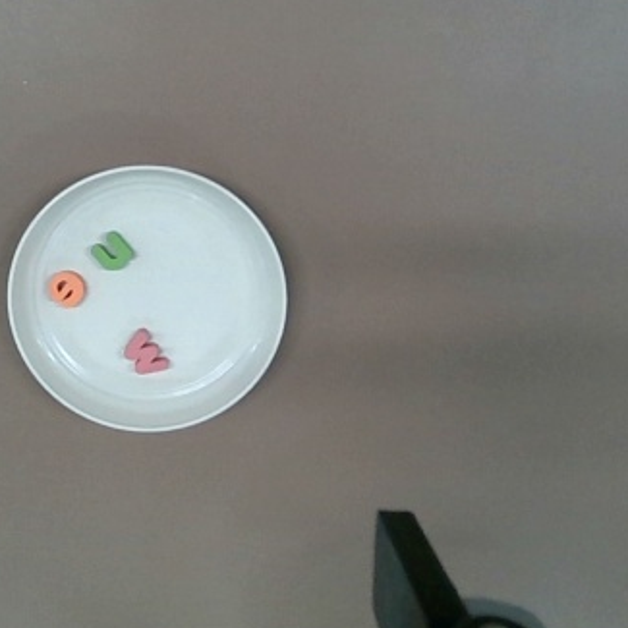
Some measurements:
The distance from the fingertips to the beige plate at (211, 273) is 39.0 cm.
